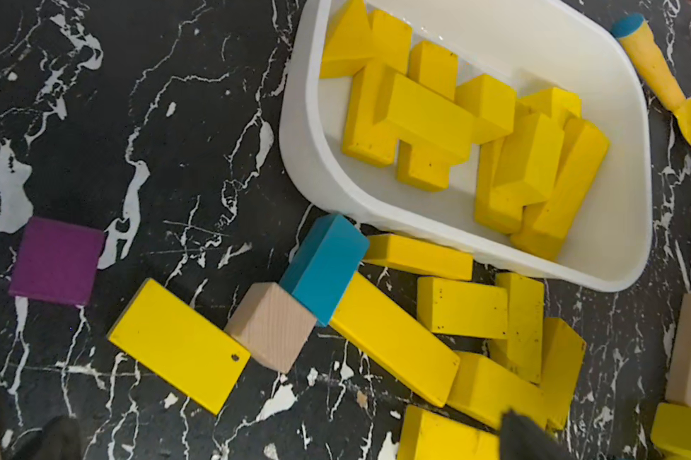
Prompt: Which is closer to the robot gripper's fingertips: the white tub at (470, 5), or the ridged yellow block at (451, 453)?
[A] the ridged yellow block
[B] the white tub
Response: A

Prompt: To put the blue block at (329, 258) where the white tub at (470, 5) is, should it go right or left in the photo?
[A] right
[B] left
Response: A

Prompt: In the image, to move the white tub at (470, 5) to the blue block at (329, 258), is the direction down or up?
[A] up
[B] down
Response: B

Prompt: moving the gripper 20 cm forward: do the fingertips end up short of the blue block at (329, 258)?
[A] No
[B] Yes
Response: A

